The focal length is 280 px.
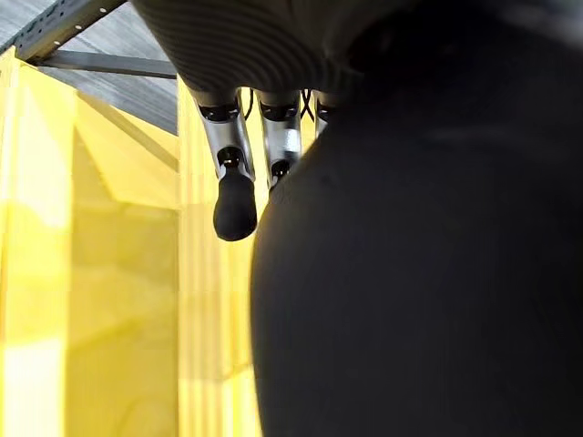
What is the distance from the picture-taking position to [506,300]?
4.3 centimetres

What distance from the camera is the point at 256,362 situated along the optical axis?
77 mm

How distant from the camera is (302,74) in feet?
0.247

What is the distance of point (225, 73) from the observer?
78 mm

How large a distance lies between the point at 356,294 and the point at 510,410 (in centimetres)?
2.7

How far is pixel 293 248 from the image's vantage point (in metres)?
0.065

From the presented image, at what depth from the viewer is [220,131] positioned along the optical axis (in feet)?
0.383

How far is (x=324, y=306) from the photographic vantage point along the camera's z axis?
2.27 inches

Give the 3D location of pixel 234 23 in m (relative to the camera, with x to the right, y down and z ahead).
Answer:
(-0.013, -0.045, 0.061)

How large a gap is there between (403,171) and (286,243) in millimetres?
30

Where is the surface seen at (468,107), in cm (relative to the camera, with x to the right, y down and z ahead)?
(3.0, -2.2, 5.0)

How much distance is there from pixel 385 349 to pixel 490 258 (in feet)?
0.075

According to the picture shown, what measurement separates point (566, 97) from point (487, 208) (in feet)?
0.067

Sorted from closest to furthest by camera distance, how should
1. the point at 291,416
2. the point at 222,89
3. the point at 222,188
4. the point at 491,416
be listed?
the point at 491,416 < the point at 291,416 < the point at 222,89 < the point at 222,188

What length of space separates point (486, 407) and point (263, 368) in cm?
4.8

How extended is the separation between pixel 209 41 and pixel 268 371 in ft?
0.265

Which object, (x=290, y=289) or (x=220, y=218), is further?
(x=220, y=218)

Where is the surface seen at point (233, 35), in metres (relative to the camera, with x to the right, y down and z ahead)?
(-0.014, -0.045, 0.064)

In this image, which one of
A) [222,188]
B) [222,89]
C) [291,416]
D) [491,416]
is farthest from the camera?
[222,188]

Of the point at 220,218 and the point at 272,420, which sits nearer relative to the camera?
the point at 272,420

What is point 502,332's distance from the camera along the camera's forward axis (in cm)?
4.3

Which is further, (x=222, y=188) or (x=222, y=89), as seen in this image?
(x=222, y=188)

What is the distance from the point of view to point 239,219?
11.3 cm
